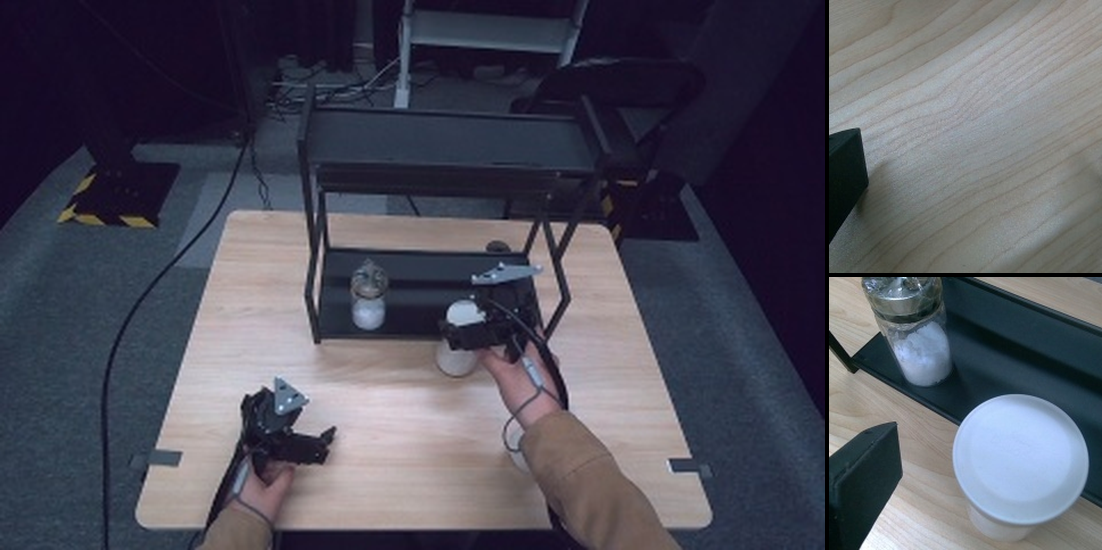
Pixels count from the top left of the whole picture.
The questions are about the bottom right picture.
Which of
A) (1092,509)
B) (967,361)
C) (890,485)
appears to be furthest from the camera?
(967,361)

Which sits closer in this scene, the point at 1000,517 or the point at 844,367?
the point at 1000,517

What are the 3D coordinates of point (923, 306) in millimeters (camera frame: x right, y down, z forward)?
(-35, -91, 213)

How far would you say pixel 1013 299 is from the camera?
36.8 cm

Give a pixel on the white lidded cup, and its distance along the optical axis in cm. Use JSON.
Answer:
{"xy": [1020, 461], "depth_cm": 11.0}

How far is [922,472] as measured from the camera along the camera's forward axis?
267 mm

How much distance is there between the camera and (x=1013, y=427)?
118 mm

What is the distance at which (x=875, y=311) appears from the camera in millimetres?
221

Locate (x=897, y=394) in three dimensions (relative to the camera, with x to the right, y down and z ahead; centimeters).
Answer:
(-8.4, -2.4, 31.9)

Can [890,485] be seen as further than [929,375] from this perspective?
No

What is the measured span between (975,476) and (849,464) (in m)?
0.06

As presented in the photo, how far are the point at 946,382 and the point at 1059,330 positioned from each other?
0.571 ft

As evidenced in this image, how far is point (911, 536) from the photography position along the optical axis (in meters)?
0.24

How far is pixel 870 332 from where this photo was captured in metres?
0.38

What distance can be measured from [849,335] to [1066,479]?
37.7 centimetres

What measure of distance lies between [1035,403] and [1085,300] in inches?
13.53

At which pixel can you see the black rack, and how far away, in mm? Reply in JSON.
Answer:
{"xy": [1098, 362], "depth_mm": 304}

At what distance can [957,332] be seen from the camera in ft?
1.15

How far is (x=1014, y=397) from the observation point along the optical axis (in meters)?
0.13
